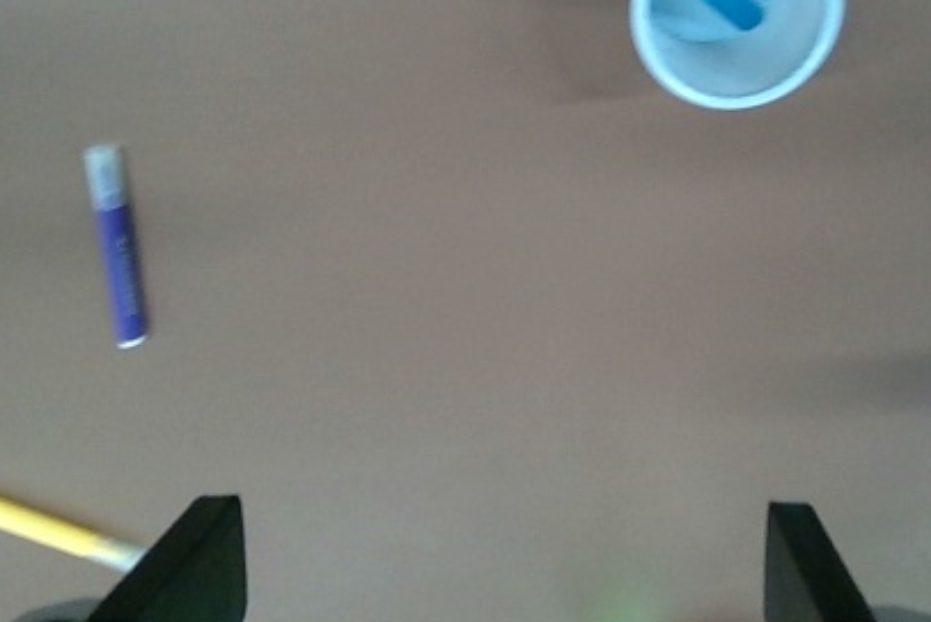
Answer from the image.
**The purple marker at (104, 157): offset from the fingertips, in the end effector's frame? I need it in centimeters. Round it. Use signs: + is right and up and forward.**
[-25, 4, 35]

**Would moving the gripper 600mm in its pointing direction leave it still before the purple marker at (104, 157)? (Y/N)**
N

